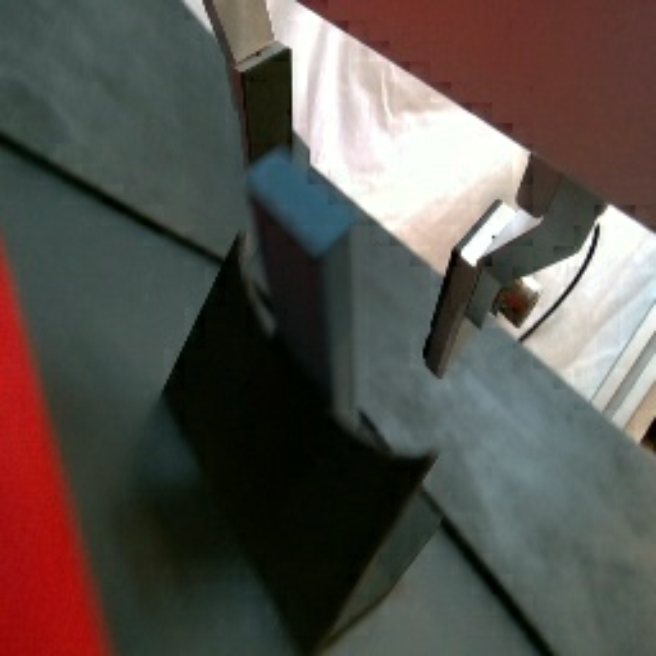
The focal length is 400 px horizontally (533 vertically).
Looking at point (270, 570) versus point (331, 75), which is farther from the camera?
point (331, 75)

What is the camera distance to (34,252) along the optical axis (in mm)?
218

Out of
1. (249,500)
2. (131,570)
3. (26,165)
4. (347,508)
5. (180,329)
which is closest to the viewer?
(131,570)

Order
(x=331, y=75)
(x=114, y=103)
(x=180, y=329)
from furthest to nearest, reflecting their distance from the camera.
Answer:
(x=331, y=75)
(x=114, y=103)
(x=180, y=329)

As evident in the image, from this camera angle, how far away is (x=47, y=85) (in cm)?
31.3

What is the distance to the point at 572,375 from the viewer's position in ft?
1.662

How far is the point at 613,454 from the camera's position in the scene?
0.377m

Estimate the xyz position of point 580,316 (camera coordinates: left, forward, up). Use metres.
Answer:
(-0.337, 0.515, 0.014)

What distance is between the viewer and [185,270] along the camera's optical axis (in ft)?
1.233

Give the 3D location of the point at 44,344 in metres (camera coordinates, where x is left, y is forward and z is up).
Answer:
(0.118, 0.171, -0.004)

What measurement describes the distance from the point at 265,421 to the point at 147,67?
34.8 cm

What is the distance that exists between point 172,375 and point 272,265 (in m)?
0.091

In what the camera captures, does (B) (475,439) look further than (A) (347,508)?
Yes

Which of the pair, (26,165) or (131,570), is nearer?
(131,570)

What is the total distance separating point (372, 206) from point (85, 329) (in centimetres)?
55.5

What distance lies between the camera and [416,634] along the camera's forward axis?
202 mm

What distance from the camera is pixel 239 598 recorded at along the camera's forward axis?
0.476 ft

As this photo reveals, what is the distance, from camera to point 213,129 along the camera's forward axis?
0.464 metres

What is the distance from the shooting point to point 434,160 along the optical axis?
658 millimetres

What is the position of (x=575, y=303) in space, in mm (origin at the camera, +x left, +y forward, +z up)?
(-334, 520, 27)

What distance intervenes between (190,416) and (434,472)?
24.3cm

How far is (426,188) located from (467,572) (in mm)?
469

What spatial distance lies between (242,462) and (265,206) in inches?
3.45
